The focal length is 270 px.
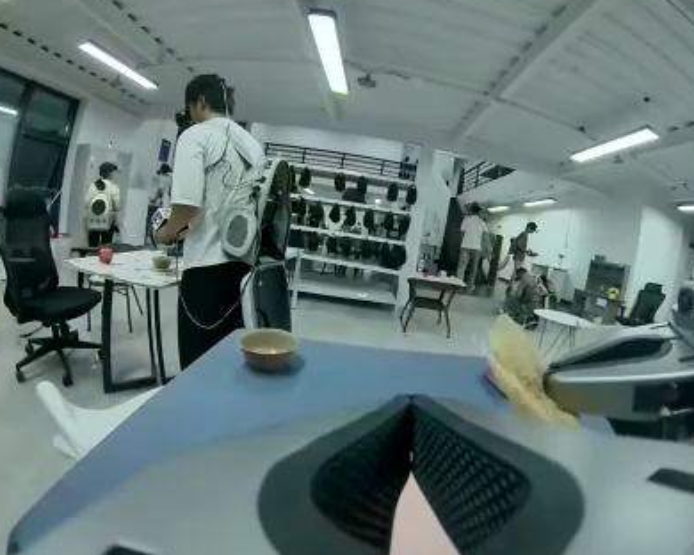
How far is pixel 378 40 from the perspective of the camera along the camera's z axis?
187.2 centimetres

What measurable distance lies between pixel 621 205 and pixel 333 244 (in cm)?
445.9

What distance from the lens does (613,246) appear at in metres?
2.832

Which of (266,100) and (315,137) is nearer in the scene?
(266,100)

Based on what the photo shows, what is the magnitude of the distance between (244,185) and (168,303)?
98.06 inches

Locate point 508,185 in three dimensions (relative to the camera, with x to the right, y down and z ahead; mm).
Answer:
(2810, -1636, 4004)

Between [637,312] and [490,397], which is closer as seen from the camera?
[490,397]

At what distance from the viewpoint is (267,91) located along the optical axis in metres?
3.187

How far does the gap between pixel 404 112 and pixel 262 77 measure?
1.881 m

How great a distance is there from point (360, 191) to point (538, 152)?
269.8 cm

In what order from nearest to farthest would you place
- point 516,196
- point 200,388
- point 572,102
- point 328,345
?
1. point 200,388
2. point 328,345
3. point 572,102
4. point 516,196

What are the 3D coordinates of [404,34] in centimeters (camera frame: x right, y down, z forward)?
(39.5, -205.3, 172.1)

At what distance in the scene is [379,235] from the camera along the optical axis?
11.307ft

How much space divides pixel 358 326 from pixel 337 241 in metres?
1.225

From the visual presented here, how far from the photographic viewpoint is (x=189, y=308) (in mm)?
1050

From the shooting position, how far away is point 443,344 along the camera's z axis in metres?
2.624

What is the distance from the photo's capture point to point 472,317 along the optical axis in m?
3.636

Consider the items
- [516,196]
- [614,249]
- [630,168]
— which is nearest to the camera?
[630,168]

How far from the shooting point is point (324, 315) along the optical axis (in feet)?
10.204

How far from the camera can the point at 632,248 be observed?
98.53 inches

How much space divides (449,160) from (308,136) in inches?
99.48

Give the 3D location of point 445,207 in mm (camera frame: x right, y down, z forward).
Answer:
(1641, -1193, 4185)

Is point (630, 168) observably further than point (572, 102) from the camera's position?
Yes
